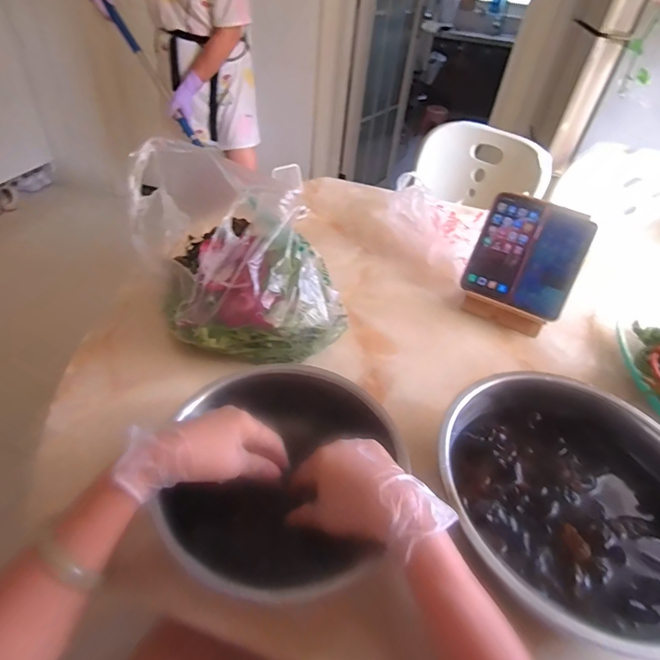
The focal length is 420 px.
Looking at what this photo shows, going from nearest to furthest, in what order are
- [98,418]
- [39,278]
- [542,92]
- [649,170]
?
[98,418] < [649,170] < [542,92] < [39,278]

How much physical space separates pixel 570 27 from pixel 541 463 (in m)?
1.770

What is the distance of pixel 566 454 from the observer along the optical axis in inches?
17.93

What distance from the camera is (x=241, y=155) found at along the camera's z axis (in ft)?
5.694

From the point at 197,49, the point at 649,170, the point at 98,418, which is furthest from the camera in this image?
the point at 197,49

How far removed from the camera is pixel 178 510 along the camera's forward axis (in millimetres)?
371

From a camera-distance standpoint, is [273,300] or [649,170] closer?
[273,300]

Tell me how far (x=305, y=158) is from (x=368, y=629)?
6.488 ft

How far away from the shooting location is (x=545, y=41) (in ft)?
5.308

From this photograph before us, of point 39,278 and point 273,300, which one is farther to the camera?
point 39,278

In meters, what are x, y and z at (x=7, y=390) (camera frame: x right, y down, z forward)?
(-1.547, 0.289, 2.014)

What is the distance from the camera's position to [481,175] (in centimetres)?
128.0

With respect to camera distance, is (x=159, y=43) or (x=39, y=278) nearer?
(x=159, y=43)

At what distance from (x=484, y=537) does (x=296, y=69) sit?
6.791 feet

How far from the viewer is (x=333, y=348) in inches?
23.52

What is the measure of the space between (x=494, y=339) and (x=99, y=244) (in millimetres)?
2276

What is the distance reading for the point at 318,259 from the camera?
0.632m

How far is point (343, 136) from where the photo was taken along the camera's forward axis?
2208 mm

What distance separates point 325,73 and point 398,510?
82.28 inches

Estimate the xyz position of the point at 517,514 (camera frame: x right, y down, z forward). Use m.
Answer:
(0.180, 0.177, 0.402)

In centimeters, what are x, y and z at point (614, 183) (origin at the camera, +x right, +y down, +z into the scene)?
(84.3, -43.4, 124.1)

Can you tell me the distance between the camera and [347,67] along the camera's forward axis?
200.5cm

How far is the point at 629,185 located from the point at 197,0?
1.466m
